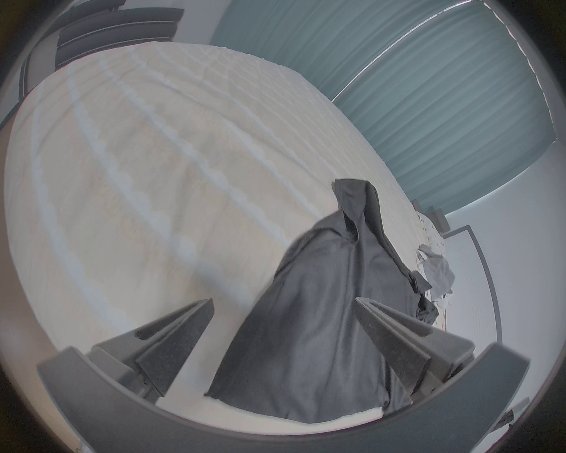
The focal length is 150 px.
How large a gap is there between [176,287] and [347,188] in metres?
0.300

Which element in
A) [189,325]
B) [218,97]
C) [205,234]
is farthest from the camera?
[218,97]

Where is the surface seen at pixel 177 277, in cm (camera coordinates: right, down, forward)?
(-7.8, 3.8, 9.7)

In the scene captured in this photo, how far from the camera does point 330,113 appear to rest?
2.015 feet

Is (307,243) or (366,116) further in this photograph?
(366,116)

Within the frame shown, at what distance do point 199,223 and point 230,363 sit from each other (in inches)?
4.56

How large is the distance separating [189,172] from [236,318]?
0.460ft

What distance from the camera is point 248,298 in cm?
12.1

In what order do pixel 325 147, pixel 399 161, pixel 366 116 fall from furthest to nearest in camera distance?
pixel 399 161, pixel 366 116, pixel 325 147

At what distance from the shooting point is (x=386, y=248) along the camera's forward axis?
30.4cm

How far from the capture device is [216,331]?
9.7 cm

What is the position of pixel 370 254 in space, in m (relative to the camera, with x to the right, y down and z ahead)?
(0.164, 0.053, 0.259)

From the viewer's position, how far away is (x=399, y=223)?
51.2cm

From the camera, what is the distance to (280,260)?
0.153 meters

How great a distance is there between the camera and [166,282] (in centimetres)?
9.1

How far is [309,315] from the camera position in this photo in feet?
0.470

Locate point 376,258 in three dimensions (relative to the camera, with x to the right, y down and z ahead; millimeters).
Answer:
(186, 63, 271)

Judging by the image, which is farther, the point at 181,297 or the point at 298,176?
the point at 298,176

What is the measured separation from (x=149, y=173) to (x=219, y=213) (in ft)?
0.257

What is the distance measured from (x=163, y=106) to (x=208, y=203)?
16.0 centimetres

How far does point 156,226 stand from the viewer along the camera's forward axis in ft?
0.328

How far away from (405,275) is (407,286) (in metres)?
0.033

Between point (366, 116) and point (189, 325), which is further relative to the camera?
point (366, 116)
